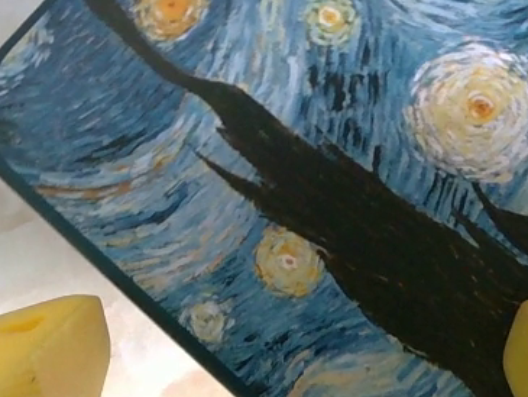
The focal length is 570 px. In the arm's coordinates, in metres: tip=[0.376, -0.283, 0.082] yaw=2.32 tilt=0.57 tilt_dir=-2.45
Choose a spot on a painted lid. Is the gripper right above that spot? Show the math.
Painted lid: at (434, 58)
Going straight down, the gripper lands at: (313, 328)
Error right in the image ~ 0.020 m
Error up in the image ~ 0.044 m
Image right, in the arm's axes = (cos(yaw), sin(yaw)) = (cos(2.32), sin(2.32)) = (-0.681, 0.732)
Image up, in the arm's axes = (-sin(yaw), cos(yaw)) = (-0.732, -0.681)
Move = error right * image right + error up * image up = 0.020 * (-0.681, 0.732) + 0.044 * (-0.732, -0.681) = (-0.046, -0.015) m
Target = tip + move = (0.376, -0.283) + (-0.046, -0.015) = (0.330, -0.298) m
Length of the move = sqrt((-0.046)**2 + (-0.015)**2) = 0.048 m
Lined up (within 0.02 m)? 0.048 >= 0.02, so no
